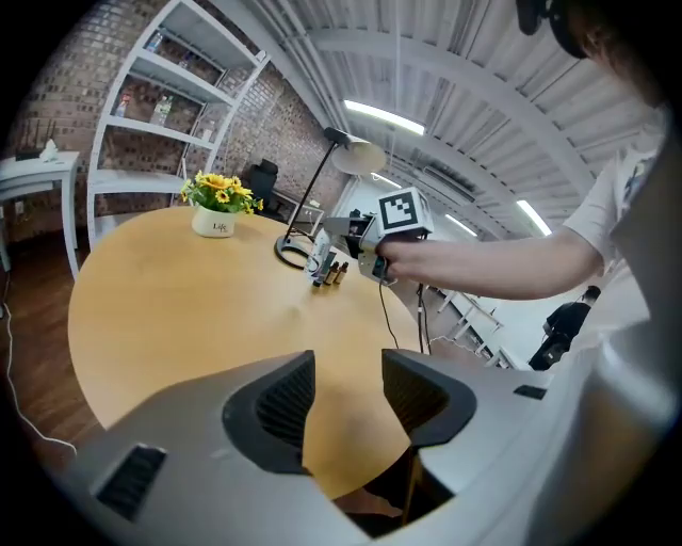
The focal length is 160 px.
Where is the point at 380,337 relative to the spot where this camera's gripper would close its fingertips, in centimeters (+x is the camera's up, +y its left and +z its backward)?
(-12.8, -8.6, -28.4)

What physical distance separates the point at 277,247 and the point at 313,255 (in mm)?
244

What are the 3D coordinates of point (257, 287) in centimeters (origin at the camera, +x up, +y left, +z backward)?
(-4.4, 19.3, -33.0)

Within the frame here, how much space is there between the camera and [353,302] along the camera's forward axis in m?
0.489

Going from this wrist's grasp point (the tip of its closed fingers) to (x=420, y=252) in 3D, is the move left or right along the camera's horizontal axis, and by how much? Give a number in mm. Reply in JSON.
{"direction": "right", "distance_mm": 108}

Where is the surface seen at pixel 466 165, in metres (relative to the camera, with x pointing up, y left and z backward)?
(1.836, -2.186, -2.198)

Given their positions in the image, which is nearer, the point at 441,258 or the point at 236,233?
the point at 441,258

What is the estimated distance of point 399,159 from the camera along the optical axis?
3.681 meters

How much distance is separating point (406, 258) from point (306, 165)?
393.2cm

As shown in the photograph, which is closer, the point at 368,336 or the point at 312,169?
the point at 368,336

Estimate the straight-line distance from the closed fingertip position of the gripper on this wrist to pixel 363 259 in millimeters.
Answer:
186

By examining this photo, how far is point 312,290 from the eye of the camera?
0.434 m

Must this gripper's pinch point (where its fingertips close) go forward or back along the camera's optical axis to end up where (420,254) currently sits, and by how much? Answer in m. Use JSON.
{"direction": "forward", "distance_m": 0.124}

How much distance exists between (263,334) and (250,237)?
1.333 feet

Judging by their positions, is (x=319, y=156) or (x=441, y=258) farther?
(x=319, y=156)

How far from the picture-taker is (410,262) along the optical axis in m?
0.247

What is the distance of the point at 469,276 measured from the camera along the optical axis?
0.630 feet

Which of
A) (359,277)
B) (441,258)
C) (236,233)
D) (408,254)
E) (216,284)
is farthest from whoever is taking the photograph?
(359,277)

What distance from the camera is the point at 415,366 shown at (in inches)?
2.54

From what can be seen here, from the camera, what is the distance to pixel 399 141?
3019 mm

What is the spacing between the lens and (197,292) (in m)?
0.227

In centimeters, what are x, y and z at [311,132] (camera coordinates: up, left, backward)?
(278.5, 67.9, -271.4)

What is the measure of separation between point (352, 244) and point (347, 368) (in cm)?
23.4

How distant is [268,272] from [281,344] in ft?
0.717

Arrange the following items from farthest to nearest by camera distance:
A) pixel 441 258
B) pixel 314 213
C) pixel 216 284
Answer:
pixel 314 213 > pixel 216 284 > pixel 441 258

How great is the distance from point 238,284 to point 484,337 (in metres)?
4.920

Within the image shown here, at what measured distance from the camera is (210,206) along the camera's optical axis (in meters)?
0.354
